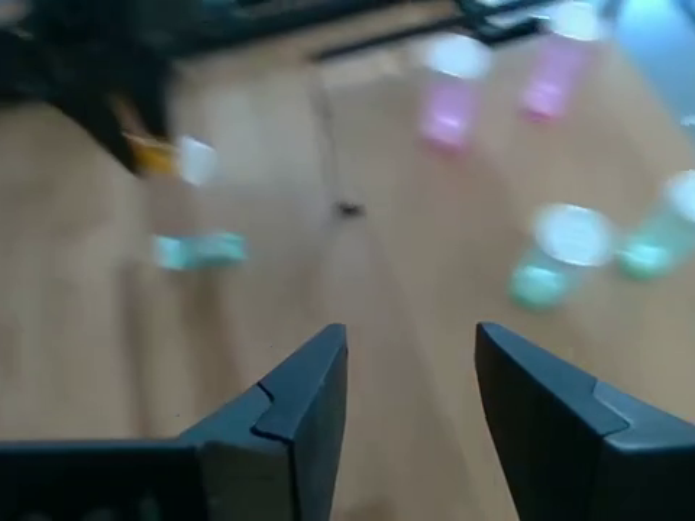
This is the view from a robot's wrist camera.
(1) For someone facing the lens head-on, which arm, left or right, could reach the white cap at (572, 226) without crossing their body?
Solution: Left
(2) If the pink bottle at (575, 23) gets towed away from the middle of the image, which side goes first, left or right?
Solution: Right
